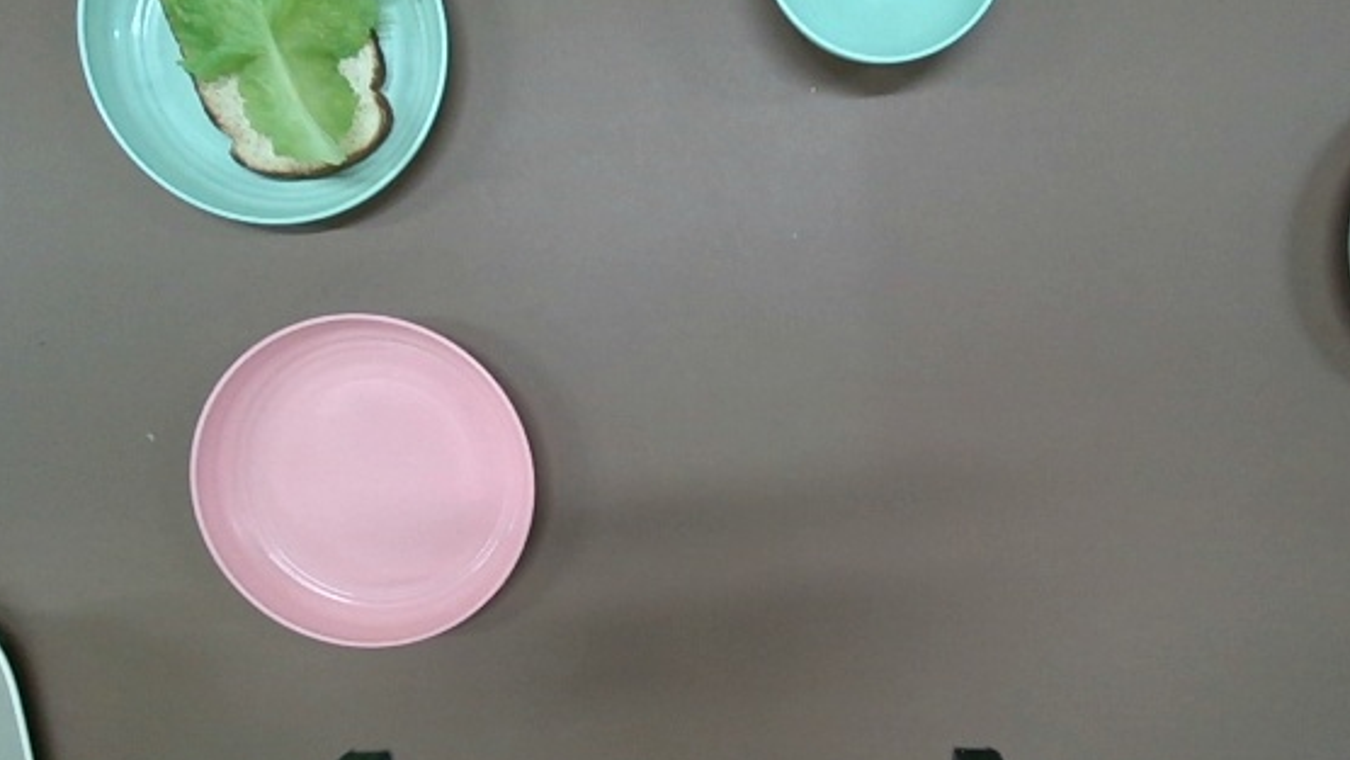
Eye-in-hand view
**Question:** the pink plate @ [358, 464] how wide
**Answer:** Looks like 19.8 cm.

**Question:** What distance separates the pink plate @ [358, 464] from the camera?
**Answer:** 56.8 cm, roughly.

